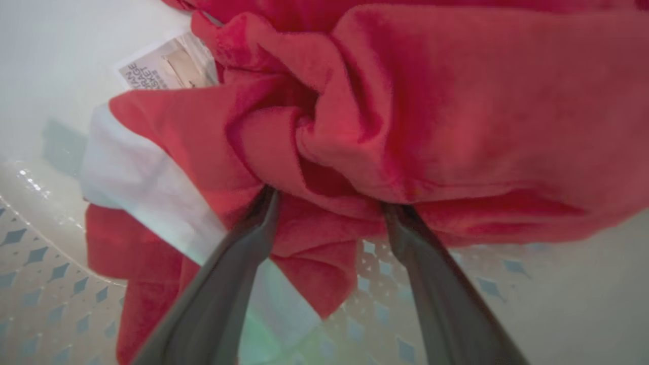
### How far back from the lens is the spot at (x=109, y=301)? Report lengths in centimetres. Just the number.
12.0

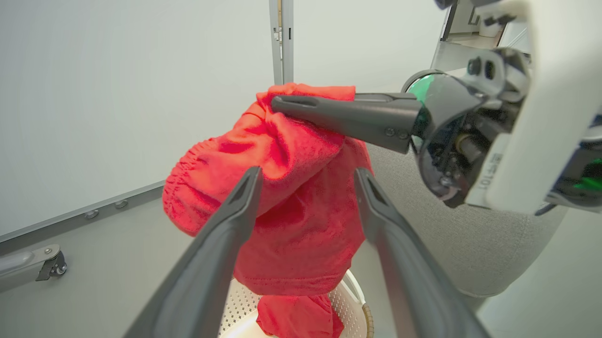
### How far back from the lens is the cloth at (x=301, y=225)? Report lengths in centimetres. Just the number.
14.9

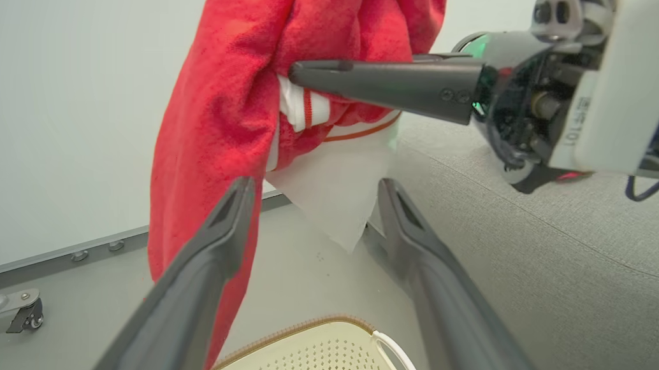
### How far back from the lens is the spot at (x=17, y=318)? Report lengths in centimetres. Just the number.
56.7

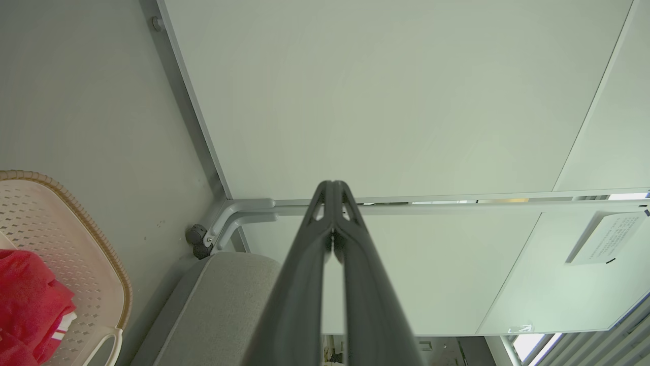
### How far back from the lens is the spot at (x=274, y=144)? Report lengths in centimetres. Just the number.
79.9

